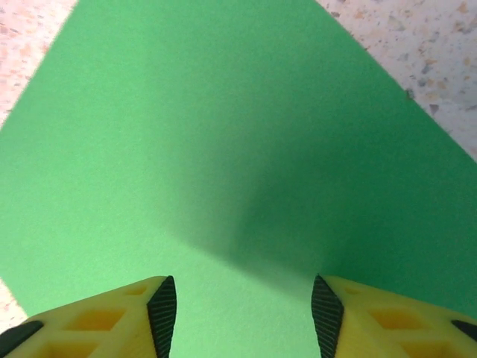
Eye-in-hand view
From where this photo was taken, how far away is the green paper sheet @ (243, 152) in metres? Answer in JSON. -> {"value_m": 0.103}
